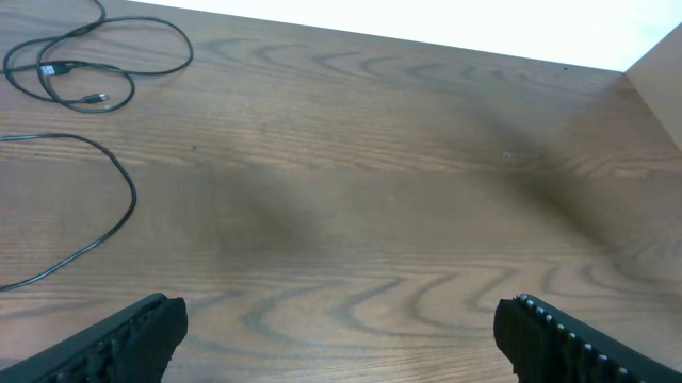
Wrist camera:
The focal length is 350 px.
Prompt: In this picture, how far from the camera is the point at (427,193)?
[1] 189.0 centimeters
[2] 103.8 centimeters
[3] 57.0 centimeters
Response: 3

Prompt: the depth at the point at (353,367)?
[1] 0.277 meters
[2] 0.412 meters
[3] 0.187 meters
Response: 2

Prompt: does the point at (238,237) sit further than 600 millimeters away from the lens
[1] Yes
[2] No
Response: 2

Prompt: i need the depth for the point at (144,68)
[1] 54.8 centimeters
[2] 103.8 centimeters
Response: 1

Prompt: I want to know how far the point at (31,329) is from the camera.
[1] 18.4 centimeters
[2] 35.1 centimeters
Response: 2

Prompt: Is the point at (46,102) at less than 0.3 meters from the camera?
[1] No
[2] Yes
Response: 1

